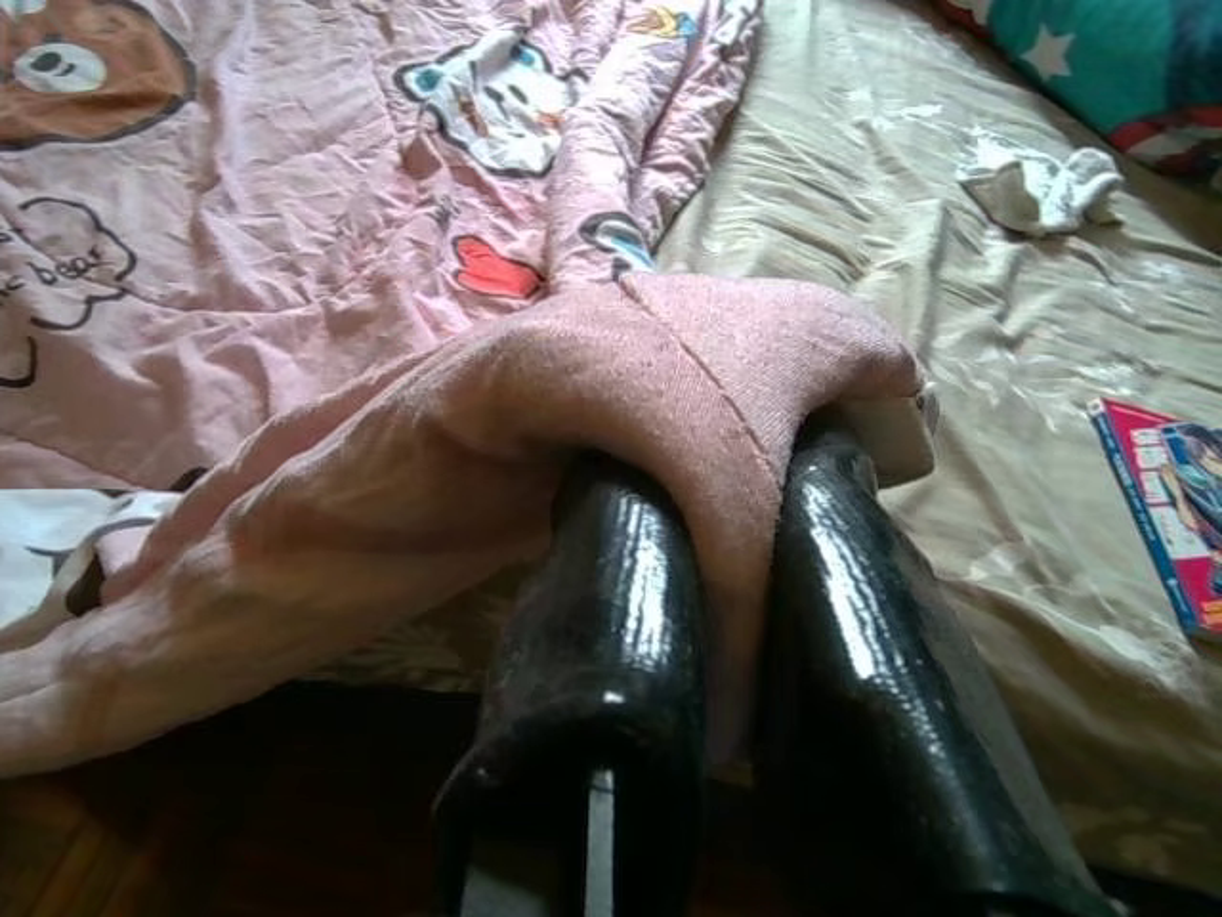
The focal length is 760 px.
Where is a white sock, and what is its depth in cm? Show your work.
Location: (1039, 188)
Endpoints: (956, 176), (1108, 199)
Size in pixels = √((1108 − 956)² + (199 − 176)²) = 154 px
True size ≈ 16.1 cm
Distance from the camera = focal length × true size ÷ size in pixels = 760 × 16.1 ÷ 154 = 79.5 cm
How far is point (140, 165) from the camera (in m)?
0.520
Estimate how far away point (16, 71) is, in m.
0.516
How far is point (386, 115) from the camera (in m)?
0.584
